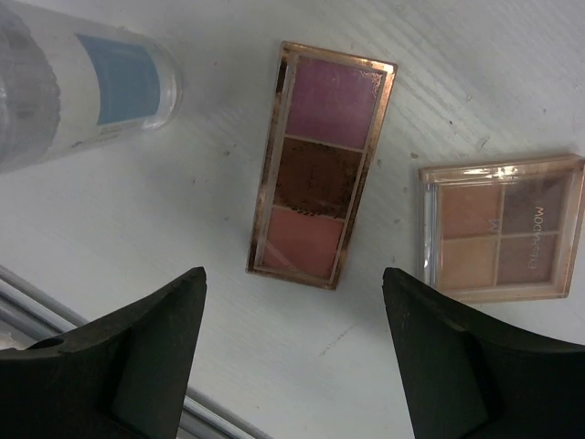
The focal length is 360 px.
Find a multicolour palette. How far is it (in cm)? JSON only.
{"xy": [332, 98], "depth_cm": 14.8}
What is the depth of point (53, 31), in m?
0.083
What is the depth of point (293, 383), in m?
0.205
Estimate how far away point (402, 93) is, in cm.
14.6
